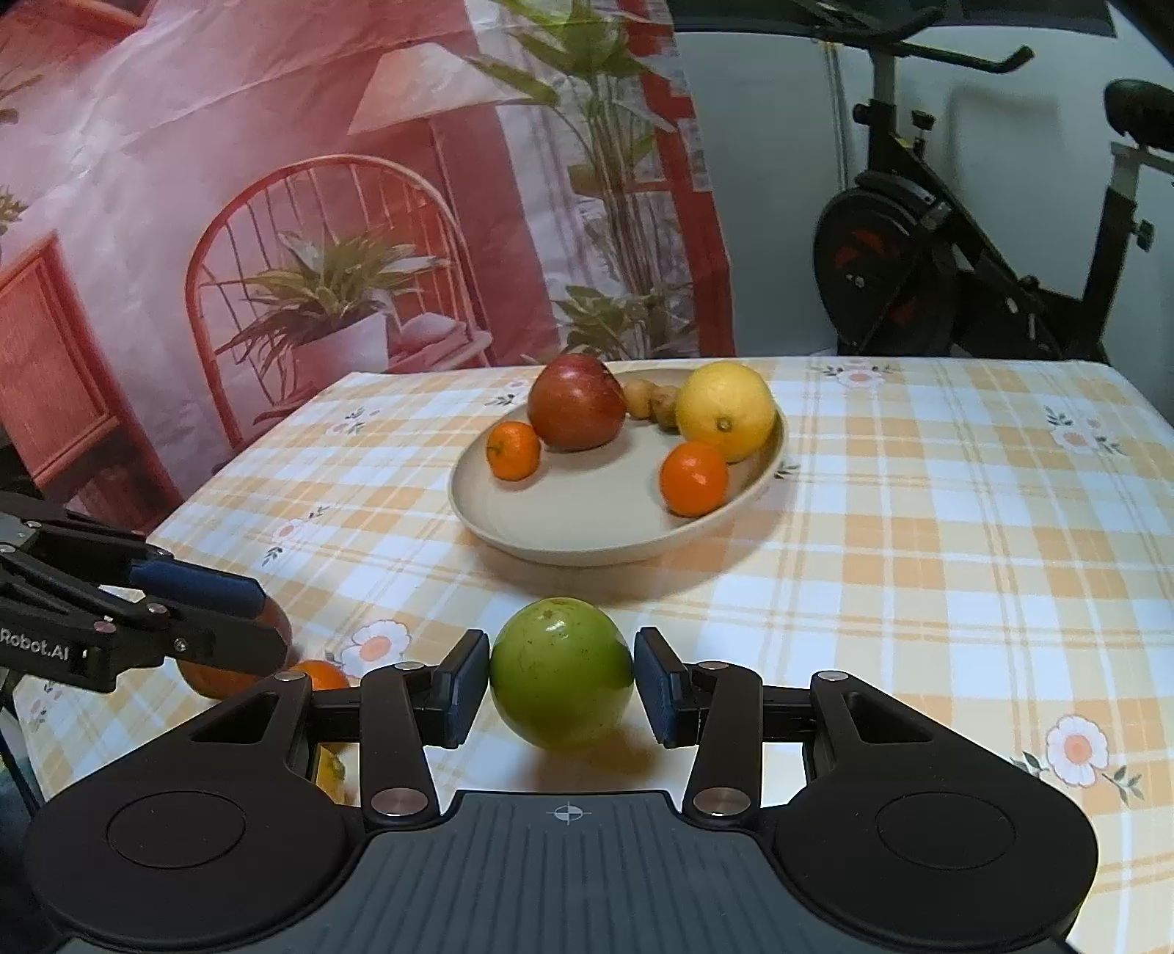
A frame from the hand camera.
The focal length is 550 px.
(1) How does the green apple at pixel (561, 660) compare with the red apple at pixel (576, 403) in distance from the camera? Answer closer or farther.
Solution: closer
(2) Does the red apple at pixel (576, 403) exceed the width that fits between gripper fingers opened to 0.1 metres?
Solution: nope
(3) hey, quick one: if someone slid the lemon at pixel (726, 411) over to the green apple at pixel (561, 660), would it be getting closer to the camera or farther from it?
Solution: closer
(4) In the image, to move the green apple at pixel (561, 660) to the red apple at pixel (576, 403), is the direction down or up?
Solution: up
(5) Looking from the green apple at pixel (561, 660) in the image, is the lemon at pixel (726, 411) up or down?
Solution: up
